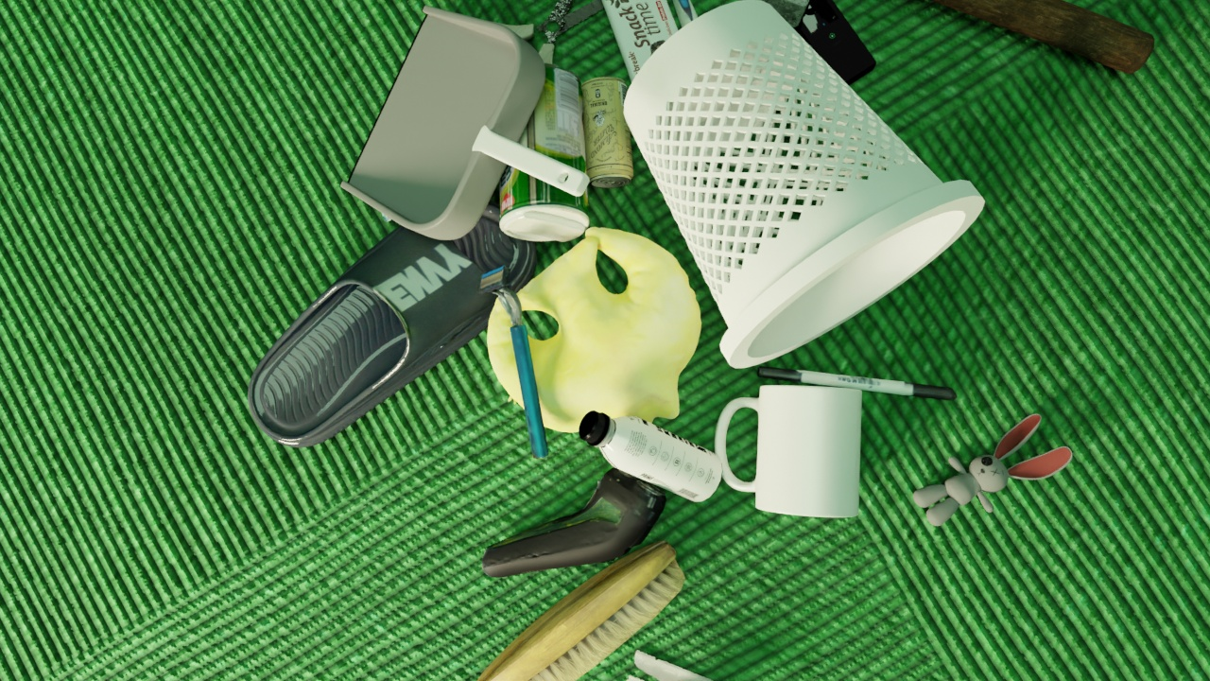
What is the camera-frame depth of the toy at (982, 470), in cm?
64.9
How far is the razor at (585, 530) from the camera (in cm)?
66.7
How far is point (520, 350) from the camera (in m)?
0.63
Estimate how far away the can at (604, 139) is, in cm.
69.1
